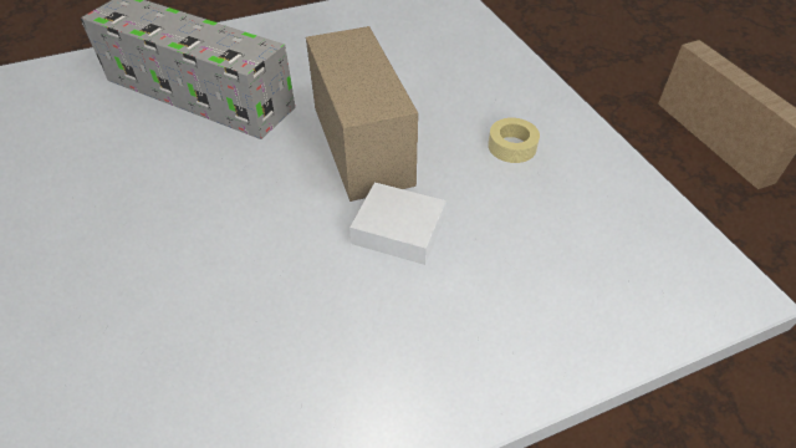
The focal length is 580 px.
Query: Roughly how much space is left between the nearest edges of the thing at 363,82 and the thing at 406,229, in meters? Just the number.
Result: 0.004
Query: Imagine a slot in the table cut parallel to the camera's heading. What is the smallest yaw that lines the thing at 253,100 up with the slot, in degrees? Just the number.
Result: 61
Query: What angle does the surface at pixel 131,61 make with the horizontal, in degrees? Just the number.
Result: 90
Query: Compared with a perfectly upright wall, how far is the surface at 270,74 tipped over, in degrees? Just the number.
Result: 0
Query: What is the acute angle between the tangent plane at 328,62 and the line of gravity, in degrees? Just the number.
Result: 90
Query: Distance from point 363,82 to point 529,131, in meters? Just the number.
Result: 0.190
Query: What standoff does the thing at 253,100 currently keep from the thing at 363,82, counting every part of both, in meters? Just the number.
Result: 0.023
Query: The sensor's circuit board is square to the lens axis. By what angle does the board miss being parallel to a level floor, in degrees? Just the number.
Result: 42
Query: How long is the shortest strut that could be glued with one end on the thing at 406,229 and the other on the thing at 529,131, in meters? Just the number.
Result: 0.105
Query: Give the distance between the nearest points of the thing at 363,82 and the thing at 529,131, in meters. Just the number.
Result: 0.094
